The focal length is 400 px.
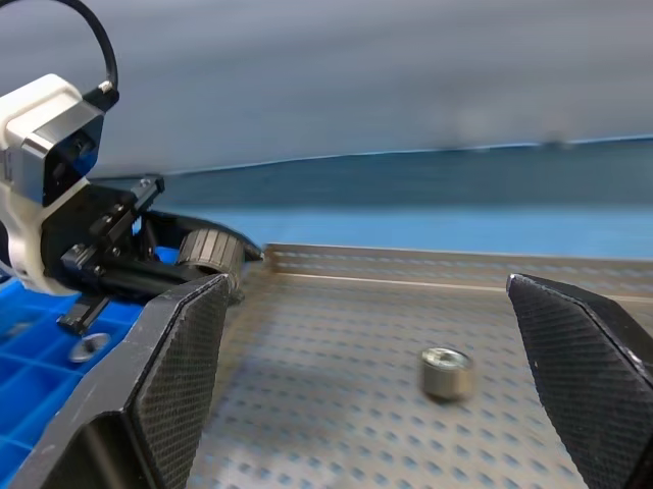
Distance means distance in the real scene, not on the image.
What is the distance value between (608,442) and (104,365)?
84 millimetres

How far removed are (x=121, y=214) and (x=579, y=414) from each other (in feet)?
0.72

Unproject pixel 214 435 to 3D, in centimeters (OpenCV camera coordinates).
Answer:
(-7.8, 13.9, 29.8)

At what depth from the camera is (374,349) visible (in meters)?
0.35

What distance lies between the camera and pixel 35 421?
31.1 cm

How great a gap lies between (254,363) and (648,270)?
34.8 centimetres

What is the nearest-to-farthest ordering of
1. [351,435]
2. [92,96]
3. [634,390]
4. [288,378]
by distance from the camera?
1. [634,390]
2. [92,96]
3. [351,435]
4. [288,378]

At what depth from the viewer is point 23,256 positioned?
0.20 m

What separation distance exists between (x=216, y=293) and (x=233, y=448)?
0.771 ft

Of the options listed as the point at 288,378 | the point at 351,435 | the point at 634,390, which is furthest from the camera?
the point at 288,378

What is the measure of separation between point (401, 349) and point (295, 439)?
11.4cm

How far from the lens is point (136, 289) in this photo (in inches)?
8.02

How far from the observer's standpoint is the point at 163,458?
2.55 inches

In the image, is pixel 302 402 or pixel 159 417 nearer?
pixel 159 417

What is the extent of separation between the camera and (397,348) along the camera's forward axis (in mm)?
343

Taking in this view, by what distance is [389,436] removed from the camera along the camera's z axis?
27.9 cm

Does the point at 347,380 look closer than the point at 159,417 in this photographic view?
No

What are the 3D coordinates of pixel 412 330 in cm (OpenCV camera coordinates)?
(8.2, 7.3, 35.8)

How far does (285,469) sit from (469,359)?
0.15m

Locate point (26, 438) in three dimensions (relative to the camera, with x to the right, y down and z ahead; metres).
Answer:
(-0.216, 0.139, 0.295)

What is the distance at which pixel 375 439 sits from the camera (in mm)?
275

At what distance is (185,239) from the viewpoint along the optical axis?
236mm

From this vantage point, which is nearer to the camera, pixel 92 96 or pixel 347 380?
pixel 92 96
